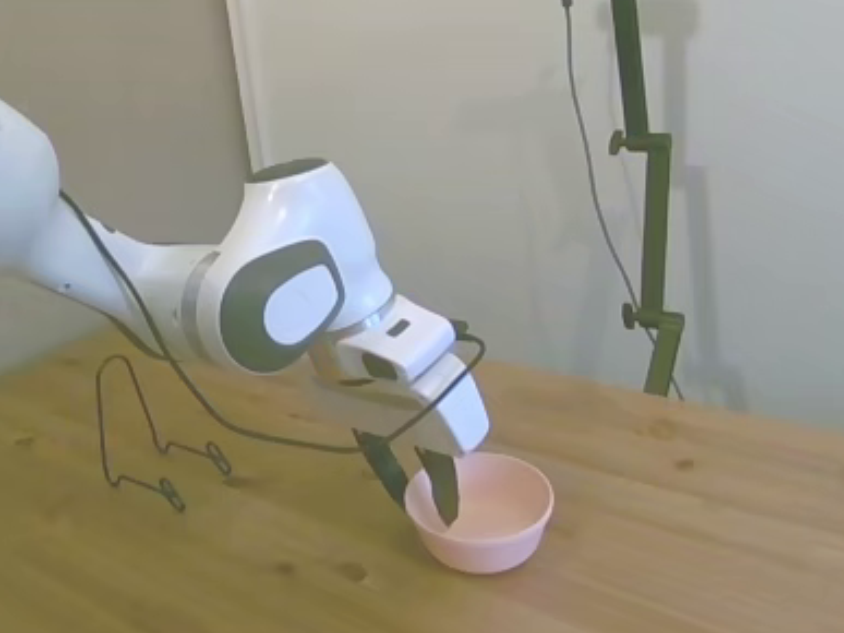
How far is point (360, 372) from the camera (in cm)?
67.8
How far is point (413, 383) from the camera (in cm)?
65.5
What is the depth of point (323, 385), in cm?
77.5
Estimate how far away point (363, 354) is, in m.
0.67
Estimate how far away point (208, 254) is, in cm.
64.7
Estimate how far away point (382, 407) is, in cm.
71.6
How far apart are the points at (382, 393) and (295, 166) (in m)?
0.21
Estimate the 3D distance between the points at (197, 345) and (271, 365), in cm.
5.9
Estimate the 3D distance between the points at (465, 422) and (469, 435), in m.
0.01
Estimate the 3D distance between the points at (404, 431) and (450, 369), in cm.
8.1
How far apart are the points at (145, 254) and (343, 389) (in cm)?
21.5
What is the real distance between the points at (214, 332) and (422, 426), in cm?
19.9
